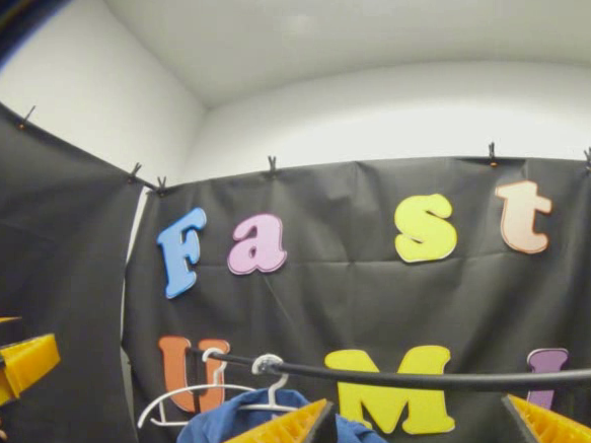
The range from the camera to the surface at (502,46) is 1751 millimeters.
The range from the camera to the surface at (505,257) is 817 millimeters.
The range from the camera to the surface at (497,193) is 940 millimeters.
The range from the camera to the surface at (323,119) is 1967 millimeters.
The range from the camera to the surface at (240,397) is 436 millimeters.
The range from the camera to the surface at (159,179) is 1467 millimeters.
